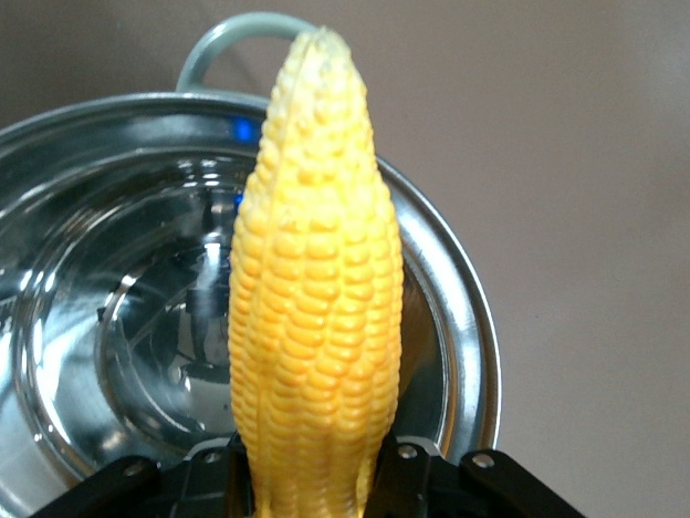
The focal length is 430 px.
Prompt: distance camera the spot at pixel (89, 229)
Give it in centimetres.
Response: around 16.8 cm

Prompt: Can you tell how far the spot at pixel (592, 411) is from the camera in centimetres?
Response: around 35.4 cm

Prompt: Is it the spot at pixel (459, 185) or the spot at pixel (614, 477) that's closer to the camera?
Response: the spot at pixel (459, 185)

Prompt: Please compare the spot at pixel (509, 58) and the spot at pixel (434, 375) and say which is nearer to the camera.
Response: the spot at pixel (434, 375)

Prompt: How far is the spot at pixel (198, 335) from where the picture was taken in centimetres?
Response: around 20.6 cm

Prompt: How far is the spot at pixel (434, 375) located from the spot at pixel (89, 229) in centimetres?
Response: around 15.0 cm

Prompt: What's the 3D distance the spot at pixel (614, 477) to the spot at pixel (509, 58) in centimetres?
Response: around 35.9 cm

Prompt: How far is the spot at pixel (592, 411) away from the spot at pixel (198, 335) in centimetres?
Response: around 32.7 cm

